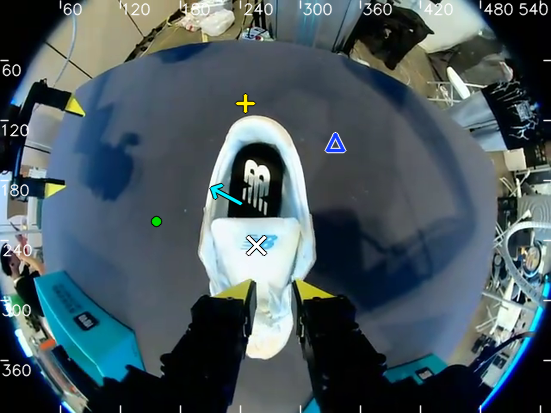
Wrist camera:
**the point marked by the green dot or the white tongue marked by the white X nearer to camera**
white tongue marked by the white X

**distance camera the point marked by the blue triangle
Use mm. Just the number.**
246

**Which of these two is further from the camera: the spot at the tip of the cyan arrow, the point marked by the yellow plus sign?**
point marked by the yellow plus sign

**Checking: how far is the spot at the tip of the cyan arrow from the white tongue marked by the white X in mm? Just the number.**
69

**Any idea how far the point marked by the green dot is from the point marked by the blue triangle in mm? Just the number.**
298

